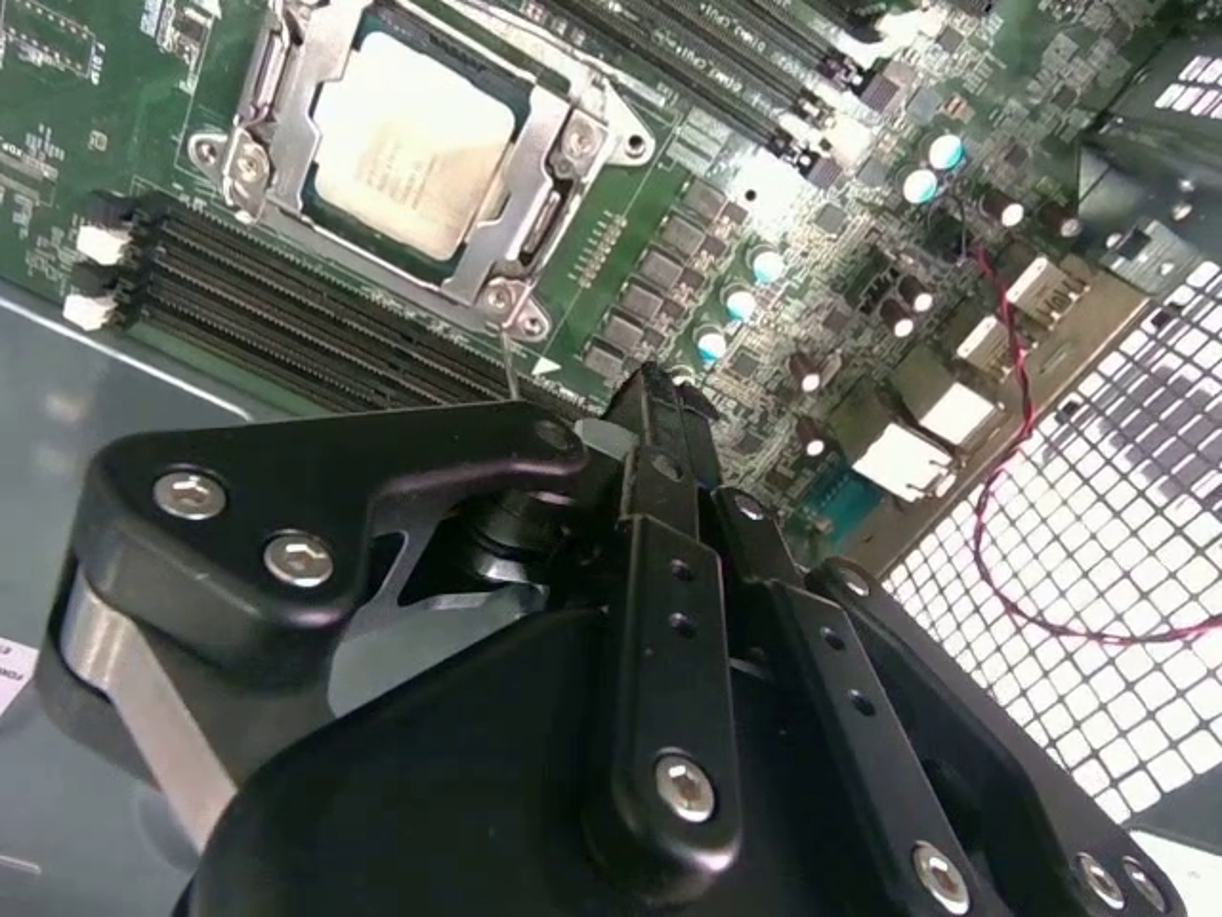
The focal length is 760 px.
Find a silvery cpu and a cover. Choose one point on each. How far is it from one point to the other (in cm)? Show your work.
Silvery cpu: at (411, 144), depth ~ 18.2 cm
Cover: at (545, 172), depth ~ 18.7 cm
Gap across the image ~ 3.2 cm
Depth gap = 18.7 - 18.2 = 0.5 cm
Total distance = sqrt(gap across the image**2 + depth gap**2) = sqrt(3.2**2 + 0.5**2) = 3.2 cm
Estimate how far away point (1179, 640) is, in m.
0.13
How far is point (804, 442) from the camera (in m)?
0.22
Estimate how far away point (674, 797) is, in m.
0.06
